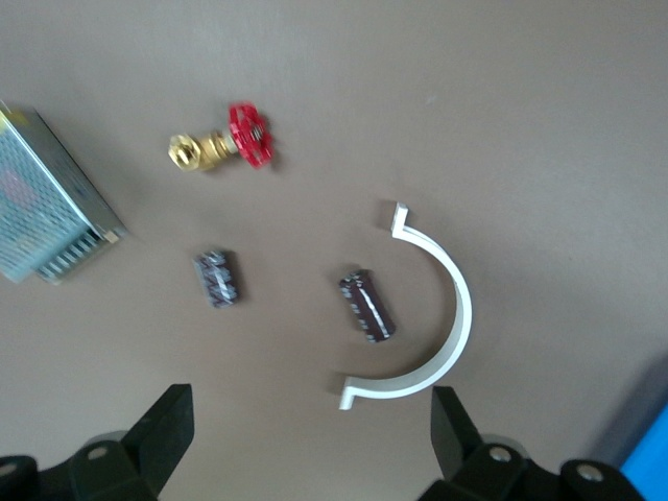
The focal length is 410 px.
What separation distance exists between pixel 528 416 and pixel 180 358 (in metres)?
0.354

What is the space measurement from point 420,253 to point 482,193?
7.4 centimetres

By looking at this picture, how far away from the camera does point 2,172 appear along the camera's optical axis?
338mm

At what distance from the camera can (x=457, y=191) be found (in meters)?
0.347

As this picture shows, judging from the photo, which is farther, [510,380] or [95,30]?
[510,380]

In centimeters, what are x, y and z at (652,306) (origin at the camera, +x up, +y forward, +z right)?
(-4.6, 36.1, 28.4)

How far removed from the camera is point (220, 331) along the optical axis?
39.7cm

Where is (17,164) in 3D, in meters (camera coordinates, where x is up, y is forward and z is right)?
(0.075, 0.332, -0.265)

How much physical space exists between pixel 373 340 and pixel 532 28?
0.931 feet

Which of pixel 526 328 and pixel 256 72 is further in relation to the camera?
pixel 526 328

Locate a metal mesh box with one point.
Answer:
(52, 208)

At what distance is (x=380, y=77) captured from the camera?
12.90 inches

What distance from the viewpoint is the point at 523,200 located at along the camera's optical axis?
1.134 feet

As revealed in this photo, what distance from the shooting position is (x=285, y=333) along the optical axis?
15.47 inches

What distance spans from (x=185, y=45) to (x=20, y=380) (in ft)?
1.259

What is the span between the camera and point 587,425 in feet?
1.301

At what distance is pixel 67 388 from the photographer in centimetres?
42.5
